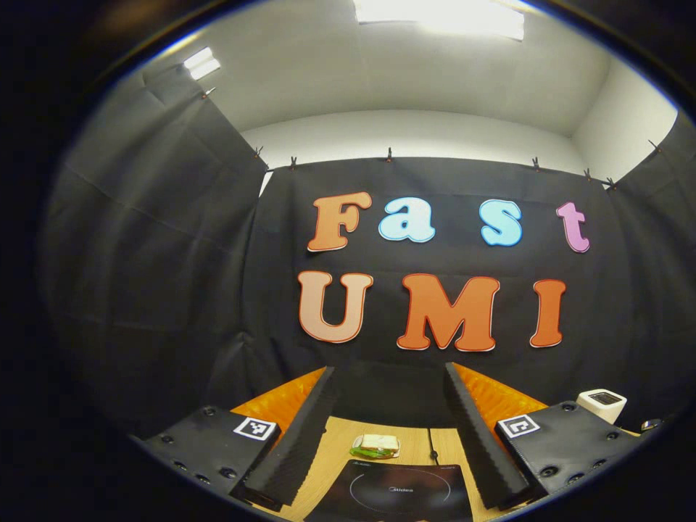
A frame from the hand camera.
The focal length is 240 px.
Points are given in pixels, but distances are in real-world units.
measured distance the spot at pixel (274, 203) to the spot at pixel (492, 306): 1088mm
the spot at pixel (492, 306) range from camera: 657mm
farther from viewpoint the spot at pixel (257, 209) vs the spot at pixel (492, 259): the spot at pixel (257, 209)
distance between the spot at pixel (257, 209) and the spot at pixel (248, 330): 664mm
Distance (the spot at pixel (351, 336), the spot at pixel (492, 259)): 603mm
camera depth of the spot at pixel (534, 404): 66mm
